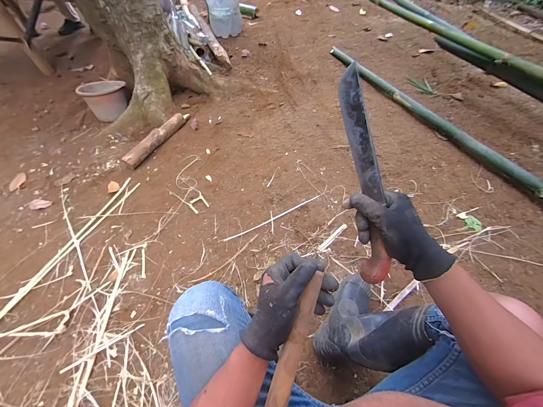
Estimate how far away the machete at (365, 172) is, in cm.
38.5
